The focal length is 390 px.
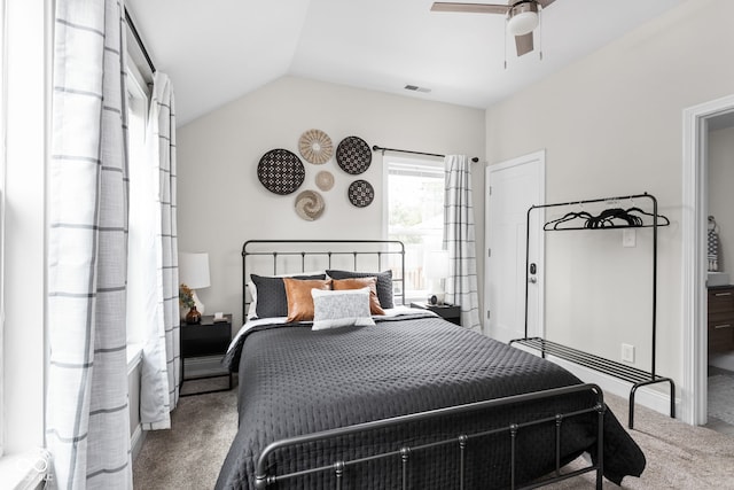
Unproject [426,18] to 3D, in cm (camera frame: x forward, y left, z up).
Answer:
(284, -43, 165)

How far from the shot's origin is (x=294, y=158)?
3832mm

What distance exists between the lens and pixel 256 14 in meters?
2.51

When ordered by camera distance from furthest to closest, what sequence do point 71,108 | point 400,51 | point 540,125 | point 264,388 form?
point 540,125 > point 400,51 > point 264,388 > point 71,108

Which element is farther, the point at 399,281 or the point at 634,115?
the point at 399,281

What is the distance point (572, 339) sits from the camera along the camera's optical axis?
11.8ft

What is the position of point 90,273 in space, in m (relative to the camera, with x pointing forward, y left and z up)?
(1.15, 0.82, -0.08)

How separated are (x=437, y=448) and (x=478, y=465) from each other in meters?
0.23

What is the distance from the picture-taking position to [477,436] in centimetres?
162

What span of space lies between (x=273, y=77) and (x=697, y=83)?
11.0 feet

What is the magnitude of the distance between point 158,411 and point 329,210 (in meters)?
2.30

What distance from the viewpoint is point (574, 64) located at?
140 inches

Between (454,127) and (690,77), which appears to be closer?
(690,77)

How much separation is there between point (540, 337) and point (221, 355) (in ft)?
10.0

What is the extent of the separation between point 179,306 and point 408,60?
288 cm

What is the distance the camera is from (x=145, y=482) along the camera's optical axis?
6.61ft

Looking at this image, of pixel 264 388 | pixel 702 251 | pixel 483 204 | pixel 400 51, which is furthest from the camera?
pixel 483 204

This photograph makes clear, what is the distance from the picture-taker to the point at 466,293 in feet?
14.2

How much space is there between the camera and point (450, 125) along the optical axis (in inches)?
179

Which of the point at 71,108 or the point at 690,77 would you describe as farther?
the point at 690,77

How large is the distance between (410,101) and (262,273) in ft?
8.15

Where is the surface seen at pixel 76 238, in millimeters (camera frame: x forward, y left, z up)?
(1144, 852, 20)

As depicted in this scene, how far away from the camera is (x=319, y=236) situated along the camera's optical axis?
3.96m
